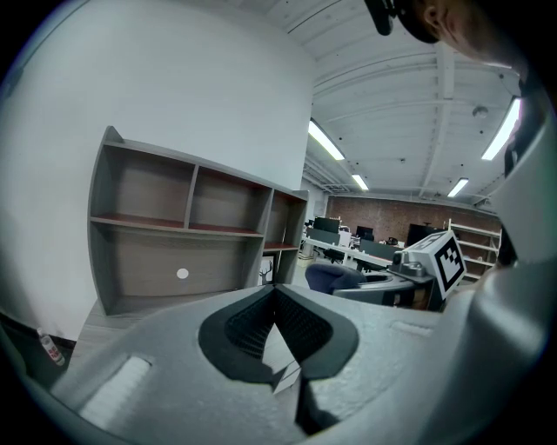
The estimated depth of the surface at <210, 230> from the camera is 42.0 cm.
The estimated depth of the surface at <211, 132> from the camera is 47.5 cm.
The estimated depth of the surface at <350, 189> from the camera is 475.7 cm.
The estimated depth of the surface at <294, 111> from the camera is 77.4 cm.
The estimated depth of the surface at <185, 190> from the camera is 45.2 cm.
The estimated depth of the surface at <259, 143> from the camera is 64.0 cm.
